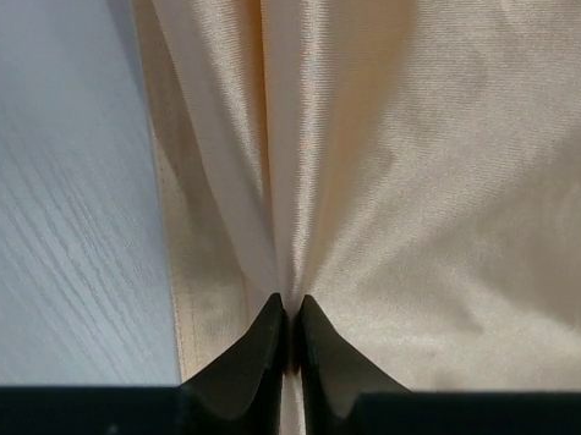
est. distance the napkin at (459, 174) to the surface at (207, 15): 10 cm
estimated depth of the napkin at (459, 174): 17 cm
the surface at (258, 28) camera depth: 13 cm
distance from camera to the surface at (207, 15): 13 cm
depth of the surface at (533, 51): 17 cm
